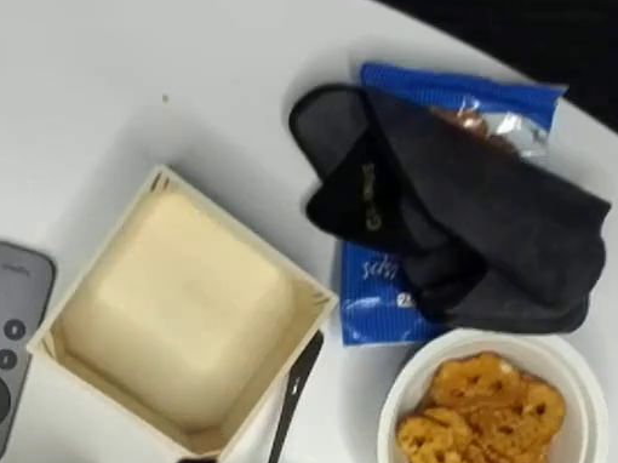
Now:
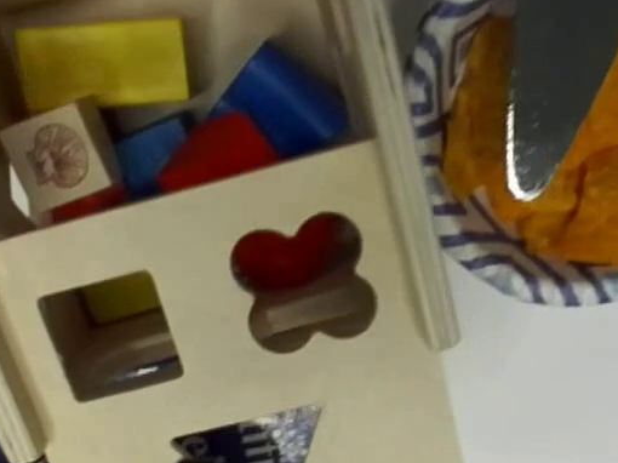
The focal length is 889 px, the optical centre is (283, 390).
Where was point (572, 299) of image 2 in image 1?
out of view
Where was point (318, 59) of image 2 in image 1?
out of view
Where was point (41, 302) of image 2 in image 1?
out of view
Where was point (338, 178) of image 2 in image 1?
out of view
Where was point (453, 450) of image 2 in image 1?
out of view
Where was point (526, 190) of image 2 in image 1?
out of view
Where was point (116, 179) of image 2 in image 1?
out of view
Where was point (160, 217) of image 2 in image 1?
out of view
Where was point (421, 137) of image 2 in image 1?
out of view
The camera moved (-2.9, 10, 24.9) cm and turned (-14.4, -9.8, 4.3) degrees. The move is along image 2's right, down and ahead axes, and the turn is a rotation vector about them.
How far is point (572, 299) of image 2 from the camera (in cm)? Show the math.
Match in image 1: out of view, so can't triangulate
Depth by eye ≈ 36.2 cm
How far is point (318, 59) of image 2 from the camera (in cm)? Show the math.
Match in image 1: out of view, so can't triangulate
Depth by eye ≈ 34.7 cm
